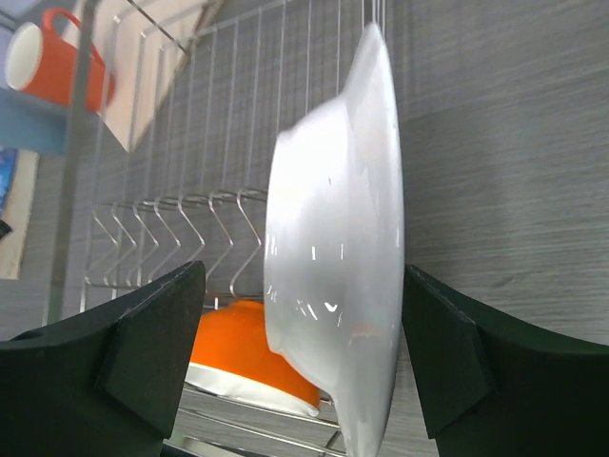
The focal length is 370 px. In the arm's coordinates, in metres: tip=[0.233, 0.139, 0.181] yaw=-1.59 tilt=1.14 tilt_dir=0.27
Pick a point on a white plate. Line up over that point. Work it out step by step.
White plate: pixel (335, 211)
Spot straight below the gripper: (298, 273)
Offset right in the picture ≈ 0.024 m
Offset up in the picture ≈ 0.019 m
Picture right, in the arm's axes = (cos(yaw), sin(yaw)) = (cos(-1.59), sin(-1.59)) = (-0.019, -1.000)
Picture up, in the arm's axes = (-sin(yaw), cos(yaw)) = (1.000, -0.019)
Move = offset right × picture right + offset up × picture up = 0.024 × (-0.019, -1.000) + 0.019 × (1.000, -0.019) = (0.019, -0.024) m
Target = tip + move = (0.233, 0.139) + (0.019, -0.024) = (0.252, 0.115) m
Length of the move = √(0.019² + (-0.024)²) = 0.031 m
Lined up to begin with (within 0.02 m)? 0.031 ≥ 0.02, so no
